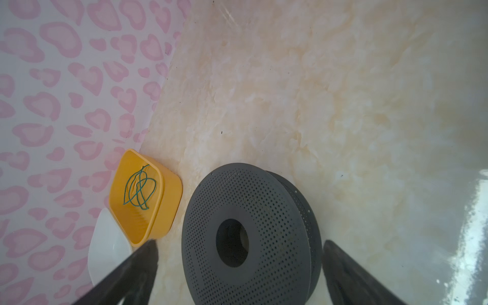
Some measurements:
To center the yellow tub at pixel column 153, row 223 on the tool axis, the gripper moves 16.8 centimetres to the left and 18.8 centimetres down.
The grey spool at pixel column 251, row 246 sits 20.8 centimetres from the camera.
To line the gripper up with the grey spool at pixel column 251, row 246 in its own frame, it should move 1.9 centimetres to the right and 10.0 centimetres down.
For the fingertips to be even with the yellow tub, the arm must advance 19.2 centimetres.
